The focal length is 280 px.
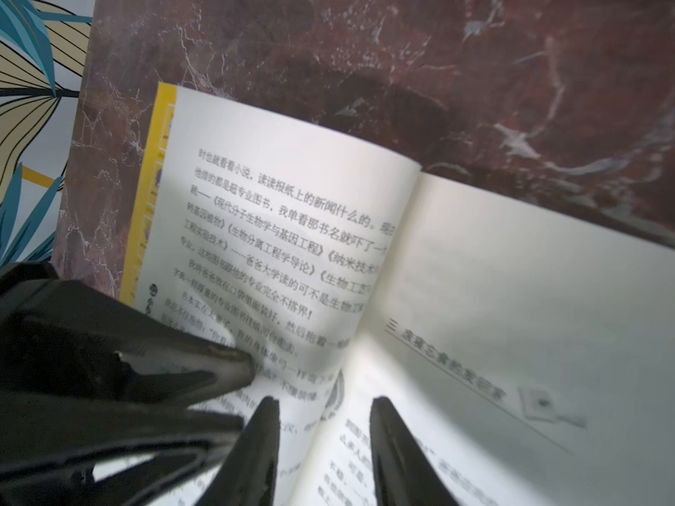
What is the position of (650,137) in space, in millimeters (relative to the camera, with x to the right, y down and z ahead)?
(101, -35, 96)

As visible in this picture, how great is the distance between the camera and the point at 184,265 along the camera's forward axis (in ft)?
0.432

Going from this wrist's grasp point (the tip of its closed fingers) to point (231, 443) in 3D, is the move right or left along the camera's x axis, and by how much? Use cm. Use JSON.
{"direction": "left", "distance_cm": 3.1}

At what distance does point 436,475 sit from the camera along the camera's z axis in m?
0.065

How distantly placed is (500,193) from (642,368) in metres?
0.065

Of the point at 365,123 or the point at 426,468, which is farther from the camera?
the point at 365,123

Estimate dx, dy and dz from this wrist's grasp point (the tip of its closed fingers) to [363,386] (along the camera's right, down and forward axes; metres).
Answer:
(0.016, 0.008, 0.036)

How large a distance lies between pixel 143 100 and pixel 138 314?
245 millimetres

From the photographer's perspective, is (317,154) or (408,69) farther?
(408,69)

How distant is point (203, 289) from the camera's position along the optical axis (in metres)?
0.128

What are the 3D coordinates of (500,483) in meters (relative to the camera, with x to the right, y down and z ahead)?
(0.057, 0.075, 0.104)

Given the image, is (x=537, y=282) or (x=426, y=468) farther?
(x=537, y=282)

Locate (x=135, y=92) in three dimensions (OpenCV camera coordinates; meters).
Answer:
(-0.200, -0.148, 0.269)

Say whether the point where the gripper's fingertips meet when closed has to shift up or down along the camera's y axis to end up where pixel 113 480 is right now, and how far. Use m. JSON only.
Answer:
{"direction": "down", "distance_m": 0.023}

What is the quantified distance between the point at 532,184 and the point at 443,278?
0.047 m

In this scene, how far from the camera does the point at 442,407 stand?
0.374 feet

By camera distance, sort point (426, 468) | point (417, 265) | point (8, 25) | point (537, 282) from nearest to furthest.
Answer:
point (426, 468) → point (537, 282) → point (417, 265) → point (8, 25)

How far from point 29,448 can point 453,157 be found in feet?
0.531

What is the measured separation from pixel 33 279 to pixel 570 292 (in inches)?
8.07

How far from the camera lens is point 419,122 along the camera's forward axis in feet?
0.434

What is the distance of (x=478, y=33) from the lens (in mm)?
120

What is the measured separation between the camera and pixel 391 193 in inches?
4.15

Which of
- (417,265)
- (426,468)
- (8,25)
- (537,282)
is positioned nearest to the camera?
(426,468)

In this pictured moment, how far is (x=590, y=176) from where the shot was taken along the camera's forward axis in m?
0.104

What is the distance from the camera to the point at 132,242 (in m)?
0.151

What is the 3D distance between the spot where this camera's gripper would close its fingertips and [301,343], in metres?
0.025

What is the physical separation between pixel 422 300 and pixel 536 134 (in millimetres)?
72
